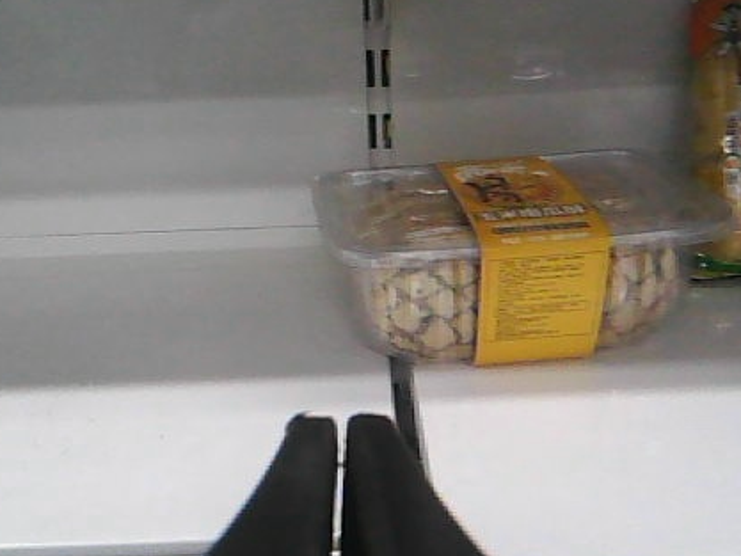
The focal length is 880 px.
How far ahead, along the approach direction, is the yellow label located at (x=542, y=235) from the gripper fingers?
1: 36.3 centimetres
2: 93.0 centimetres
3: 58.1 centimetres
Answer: 1: 36.3 centimetres
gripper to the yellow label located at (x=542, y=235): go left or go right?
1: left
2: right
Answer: 2: right
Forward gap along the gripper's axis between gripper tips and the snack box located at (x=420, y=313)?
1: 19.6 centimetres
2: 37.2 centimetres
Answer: 2: 37.2 centimetres
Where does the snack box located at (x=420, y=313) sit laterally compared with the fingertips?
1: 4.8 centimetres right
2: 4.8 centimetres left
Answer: 1: 4.8 centimetres right
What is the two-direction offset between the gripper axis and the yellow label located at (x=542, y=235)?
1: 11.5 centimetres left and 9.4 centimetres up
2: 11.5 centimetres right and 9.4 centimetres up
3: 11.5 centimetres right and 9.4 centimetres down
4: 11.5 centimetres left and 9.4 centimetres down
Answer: 3: 11.5 centimetres right and 9.4 centimetres down
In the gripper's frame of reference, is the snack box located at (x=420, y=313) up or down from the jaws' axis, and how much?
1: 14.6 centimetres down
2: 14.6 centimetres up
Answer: 1: 14.6 centimetres down
